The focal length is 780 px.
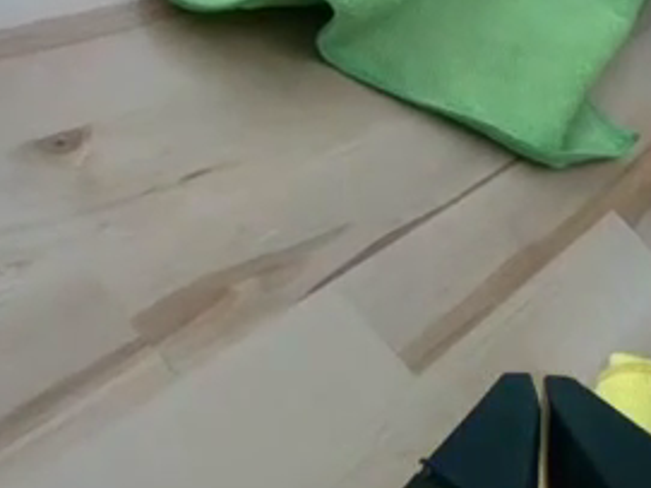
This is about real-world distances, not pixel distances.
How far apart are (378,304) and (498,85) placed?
145 mm

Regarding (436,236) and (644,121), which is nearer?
(436,236)

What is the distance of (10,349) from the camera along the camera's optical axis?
8.59 inches

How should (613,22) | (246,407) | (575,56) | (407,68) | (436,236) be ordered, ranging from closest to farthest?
(246,407)
(436,236)
(407,68)
(575,56)
(613,22)

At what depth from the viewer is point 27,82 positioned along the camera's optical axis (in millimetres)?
270

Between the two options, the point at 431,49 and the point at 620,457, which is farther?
the point at 431,49

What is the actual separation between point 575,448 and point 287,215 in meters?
0.207

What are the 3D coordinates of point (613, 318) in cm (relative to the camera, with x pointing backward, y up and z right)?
(-31.2, -3.1, 12.1)

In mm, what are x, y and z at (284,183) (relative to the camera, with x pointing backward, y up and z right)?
(-286, 21, -13)

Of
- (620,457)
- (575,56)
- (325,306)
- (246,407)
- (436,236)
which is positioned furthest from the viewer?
(575,56)

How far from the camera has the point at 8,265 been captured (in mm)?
232

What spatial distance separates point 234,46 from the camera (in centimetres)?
31.6

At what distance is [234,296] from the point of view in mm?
251

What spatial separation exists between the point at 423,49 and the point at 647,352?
0.546 ft

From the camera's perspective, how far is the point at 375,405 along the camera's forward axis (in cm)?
24.7

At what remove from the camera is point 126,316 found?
235 millimetres

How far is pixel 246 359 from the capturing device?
24.0cm

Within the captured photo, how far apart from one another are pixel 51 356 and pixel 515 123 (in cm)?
21.9

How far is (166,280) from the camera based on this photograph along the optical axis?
24.6 centimetres

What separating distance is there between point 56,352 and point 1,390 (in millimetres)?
17

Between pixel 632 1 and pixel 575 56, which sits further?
pixel 632 1

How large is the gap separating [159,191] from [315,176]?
0.058 metres

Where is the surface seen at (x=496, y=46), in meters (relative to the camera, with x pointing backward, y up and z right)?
(-0.378, 0.097, 0.085)
